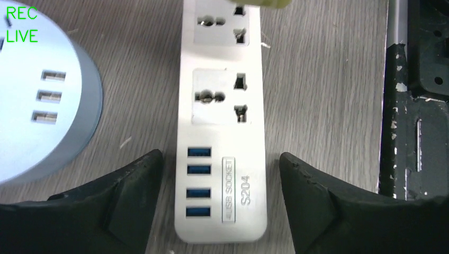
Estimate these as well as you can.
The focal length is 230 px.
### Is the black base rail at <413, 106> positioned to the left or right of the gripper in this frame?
right

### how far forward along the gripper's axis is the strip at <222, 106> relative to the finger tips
0.4 inches

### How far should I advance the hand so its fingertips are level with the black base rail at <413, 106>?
1.6 inches

